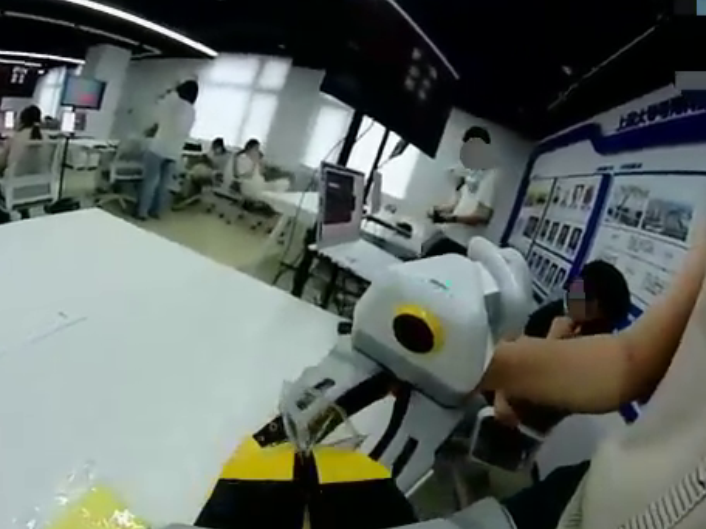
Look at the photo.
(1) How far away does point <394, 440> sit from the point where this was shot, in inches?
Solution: Point <394, 440> appears at a camera distance of 6.1 in.
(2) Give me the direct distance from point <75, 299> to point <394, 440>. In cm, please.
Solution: A straight line from point <75, 299> to point <394, 440> would be 63.0 cm long.
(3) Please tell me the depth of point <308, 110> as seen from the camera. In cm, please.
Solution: The distance from the camera to point <308, 110> is 460.6 cm.
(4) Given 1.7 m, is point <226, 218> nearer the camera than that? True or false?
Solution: false
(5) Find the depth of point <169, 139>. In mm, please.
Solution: Looking through the camera, point <169, 139> is about 2994 mm away.
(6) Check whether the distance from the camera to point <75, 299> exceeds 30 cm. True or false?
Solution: true
